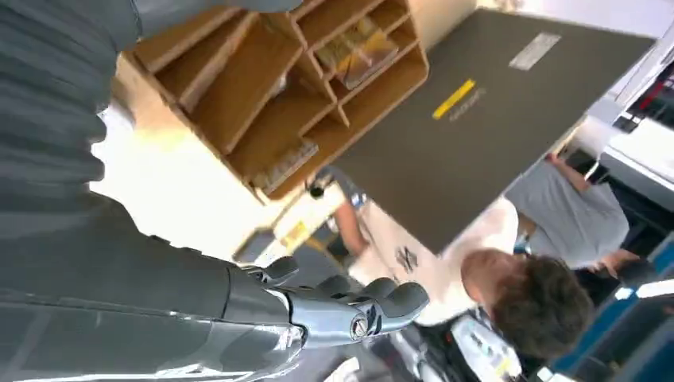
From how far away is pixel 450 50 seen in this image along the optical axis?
0.521 metres

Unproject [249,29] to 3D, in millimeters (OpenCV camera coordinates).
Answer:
(-70, -131, 272)

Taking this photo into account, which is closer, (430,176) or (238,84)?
(238,84)

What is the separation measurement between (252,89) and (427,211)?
231 millimetres

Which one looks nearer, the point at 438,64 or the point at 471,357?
the point at 438,64

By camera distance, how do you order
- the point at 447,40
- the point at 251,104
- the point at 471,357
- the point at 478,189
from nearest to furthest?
the point at 251,104 < the point at 478,189 < the point at 447,40 < the point at 471,357

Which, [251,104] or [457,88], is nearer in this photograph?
[251,104]

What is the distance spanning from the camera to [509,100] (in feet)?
1.404

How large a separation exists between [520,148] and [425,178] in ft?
0.361

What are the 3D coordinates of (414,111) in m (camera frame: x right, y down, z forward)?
(0.108, -0.115, 0.482)

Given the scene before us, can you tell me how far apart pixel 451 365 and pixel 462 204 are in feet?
6.046

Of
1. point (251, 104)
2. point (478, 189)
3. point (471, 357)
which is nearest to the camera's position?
point (251, 104)

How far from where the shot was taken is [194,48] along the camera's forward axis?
0.253 meters

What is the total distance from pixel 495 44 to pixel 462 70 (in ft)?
0.206

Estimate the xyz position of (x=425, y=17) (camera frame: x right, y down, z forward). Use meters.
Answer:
(0.127, -0.253, 0.489)

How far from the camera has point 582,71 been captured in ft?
1.342

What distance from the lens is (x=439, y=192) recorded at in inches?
15.67

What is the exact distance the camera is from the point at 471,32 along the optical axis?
524 mm

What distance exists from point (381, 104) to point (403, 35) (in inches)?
2.59

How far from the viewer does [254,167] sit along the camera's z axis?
28.1cm

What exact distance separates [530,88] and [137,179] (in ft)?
1.582

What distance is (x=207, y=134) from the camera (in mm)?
276

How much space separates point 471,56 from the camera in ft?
1.628
